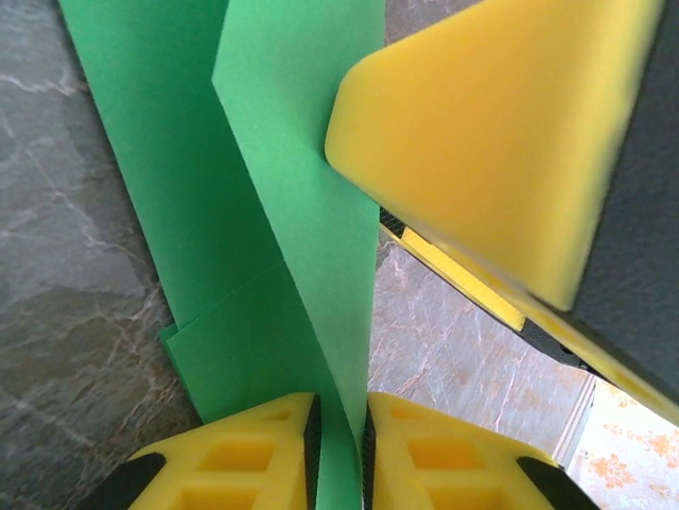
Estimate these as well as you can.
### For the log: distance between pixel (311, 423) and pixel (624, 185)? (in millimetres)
Around 65mm

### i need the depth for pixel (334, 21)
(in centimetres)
Around 6cm

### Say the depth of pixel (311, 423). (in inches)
Around 3in

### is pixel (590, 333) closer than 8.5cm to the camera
Yes

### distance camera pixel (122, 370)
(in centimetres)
Around 7cm

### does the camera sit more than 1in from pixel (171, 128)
Yes

